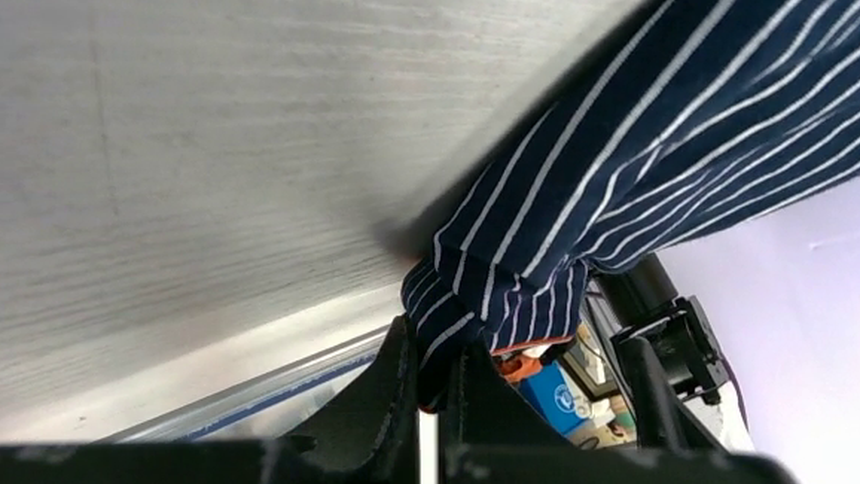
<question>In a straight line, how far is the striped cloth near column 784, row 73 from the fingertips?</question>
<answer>Right now, the striped cloth is 93 mm from the gripper tips.</answer>
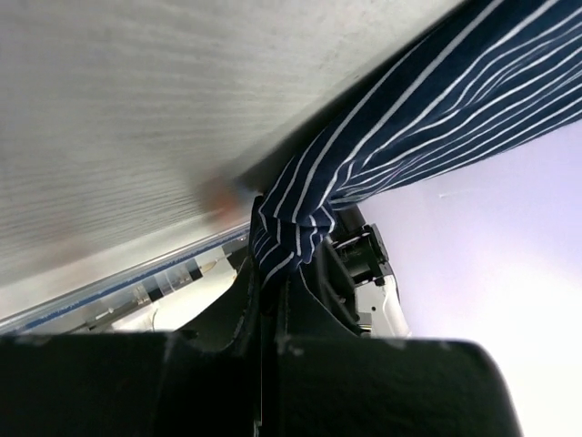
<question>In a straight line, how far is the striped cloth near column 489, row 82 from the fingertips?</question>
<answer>Right now, the striped cloth is 97 mm from the gripper tips.</answer>
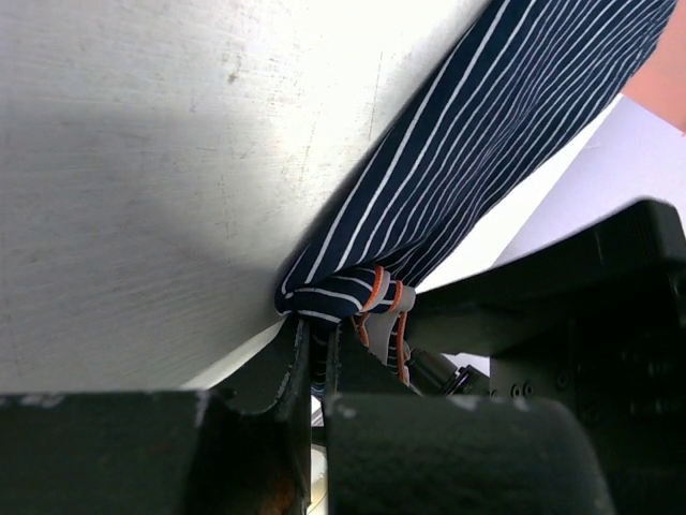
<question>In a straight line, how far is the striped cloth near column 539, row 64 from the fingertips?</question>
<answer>Right now, the striped cloth is 115 mm from the gripper tips.</answer>
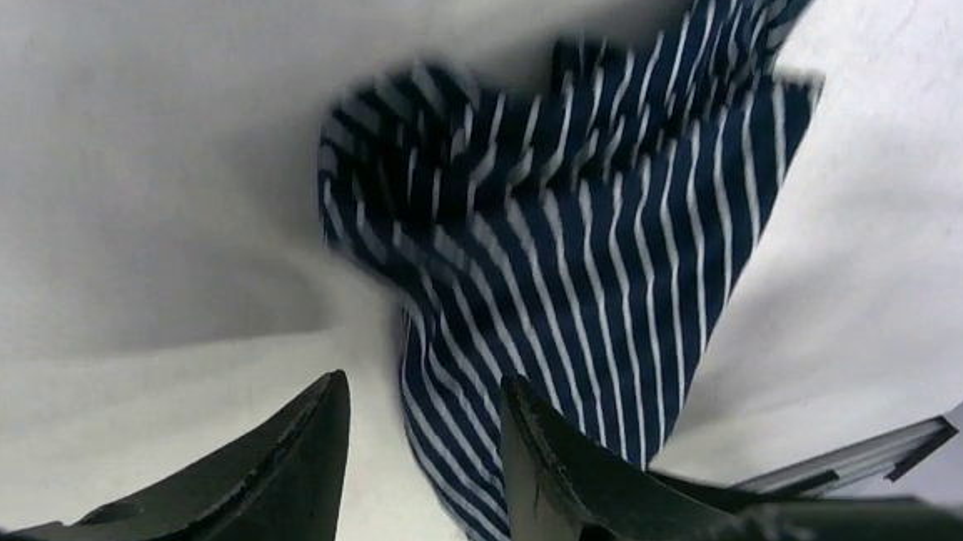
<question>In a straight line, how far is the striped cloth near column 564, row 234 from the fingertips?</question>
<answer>Right now, the striped cloth is 47 mm from the gripper tips.</answer>
